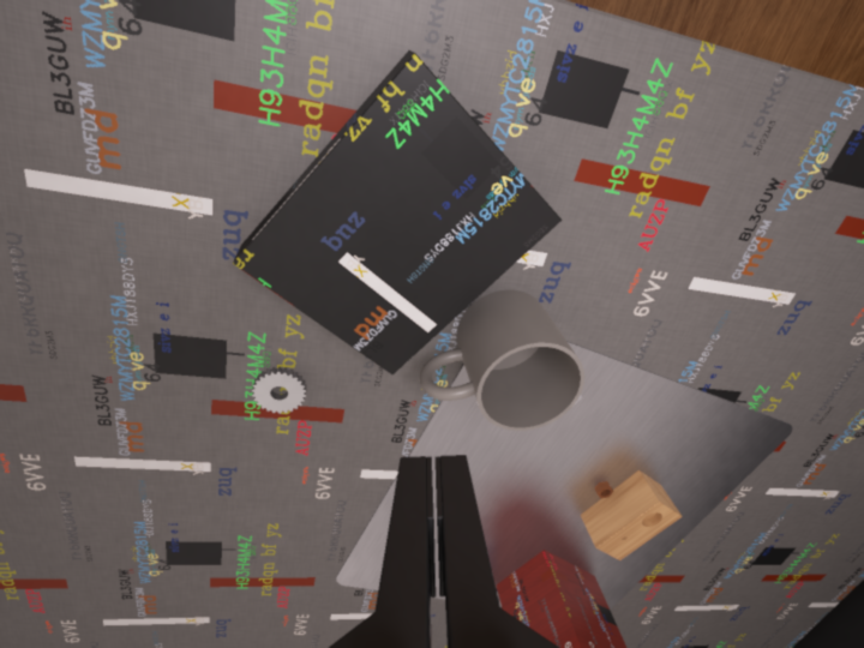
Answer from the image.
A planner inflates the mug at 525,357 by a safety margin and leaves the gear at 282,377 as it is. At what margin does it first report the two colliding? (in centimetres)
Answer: 9.9
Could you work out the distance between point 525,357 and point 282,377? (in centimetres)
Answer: 20.2
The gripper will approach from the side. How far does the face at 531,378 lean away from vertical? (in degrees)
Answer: 0
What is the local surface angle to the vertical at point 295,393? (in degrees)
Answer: 90
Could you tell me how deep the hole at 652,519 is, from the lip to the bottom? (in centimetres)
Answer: 0.9
